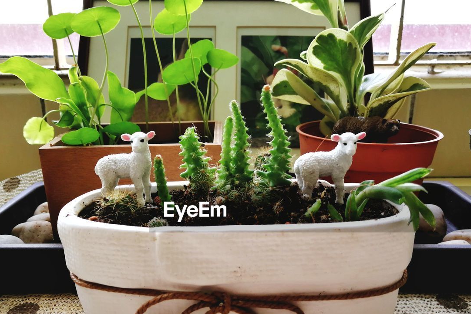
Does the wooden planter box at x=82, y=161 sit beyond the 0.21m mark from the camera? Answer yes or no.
yes
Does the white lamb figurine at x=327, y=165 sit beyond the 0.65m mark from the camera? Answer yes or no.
no
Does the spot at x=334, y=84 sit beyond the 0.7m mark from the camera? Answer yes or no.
no
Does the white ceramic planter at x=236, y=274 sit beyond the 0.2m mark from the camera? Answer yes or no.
yes
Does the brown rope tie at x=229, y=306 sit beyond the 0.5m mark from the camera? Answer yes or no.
no
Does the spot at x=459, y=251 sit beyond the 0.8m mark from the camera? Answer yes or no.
no
